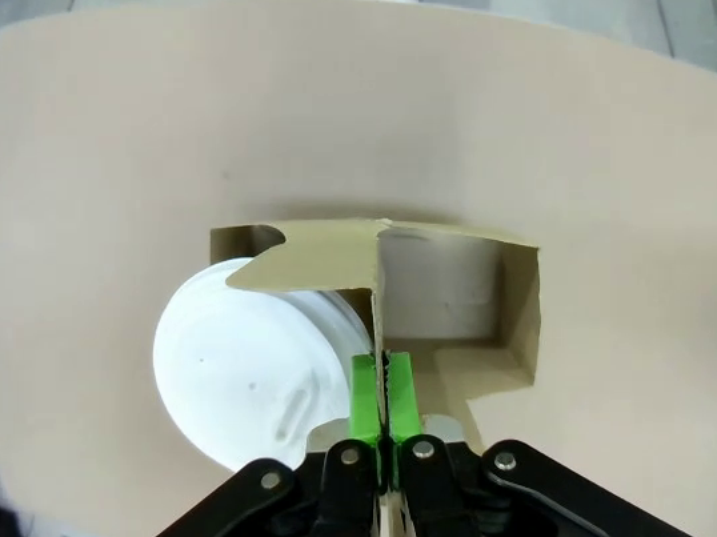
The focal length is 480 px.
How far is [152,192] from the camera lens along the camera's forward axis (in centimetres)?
41.8

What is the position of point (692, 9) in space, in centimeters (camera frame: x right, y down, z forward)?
(106.2, -82.2, 111.4)

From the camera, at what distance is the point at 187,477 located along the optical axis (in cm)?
45.1

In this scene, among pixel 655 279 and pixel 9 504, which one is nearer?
pixel 655 279

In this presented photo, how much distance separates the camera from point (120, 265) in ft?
1.40

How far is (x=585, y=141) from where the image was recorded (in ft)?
1.31

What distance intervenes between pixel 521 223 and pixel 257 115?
0.25 metres

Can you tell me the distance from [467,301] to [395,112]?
177 millimetres

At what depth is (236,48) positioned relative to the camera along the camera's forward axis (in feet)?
1.31

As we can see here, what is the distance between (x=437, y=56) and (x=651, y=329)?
33.2cm

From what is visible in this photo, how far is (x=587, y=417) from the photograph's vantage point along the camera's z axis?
43.0cm

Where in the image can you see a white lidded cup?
(241,371)

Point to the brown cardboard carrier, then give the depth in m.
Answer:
(461,304), 0.421 m

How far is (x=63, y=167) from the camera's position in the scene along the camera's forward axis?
0.42 meters

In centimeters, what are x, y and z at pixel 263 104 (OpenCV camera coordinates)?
(-8.4, -14.5, 40.6)

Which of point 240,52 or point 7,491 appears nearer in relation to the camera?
point 240,52

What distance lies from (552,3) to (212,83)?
1173mm

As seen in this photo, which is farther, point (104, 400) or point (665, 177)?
point (104, 400)

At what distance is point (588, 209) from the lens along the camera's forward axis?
0.41 meters
